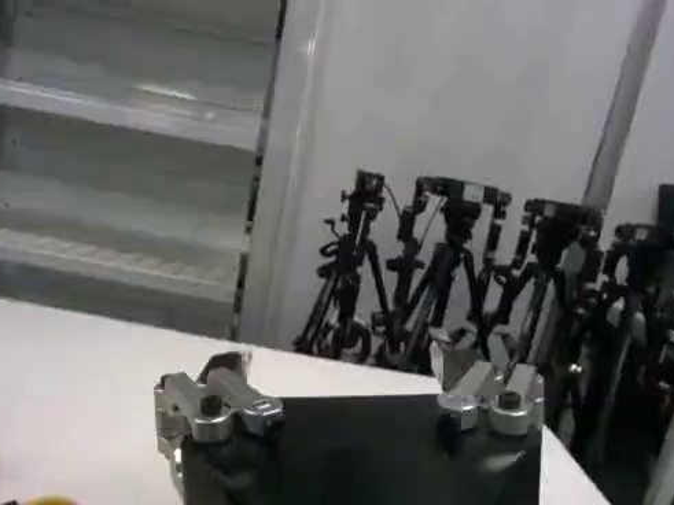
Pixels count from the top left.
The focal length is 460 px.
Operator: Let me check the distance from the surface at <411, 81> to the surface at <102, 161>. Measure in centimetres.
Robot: 103 centimetres or so.
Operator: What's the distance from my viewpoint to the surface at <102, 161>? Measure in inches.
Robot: It's about 56 inches away.
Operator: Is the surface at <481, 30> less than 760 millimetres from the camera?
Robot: no
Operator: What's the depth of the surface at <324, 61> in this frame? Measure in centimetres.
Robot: Approximately 152 centimetres.
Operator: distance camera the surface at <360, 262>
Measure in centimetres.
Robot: 109 centimetres or so.
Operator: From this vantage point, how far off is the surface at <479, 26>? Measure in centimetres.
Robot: 152 centimetres, roughly.
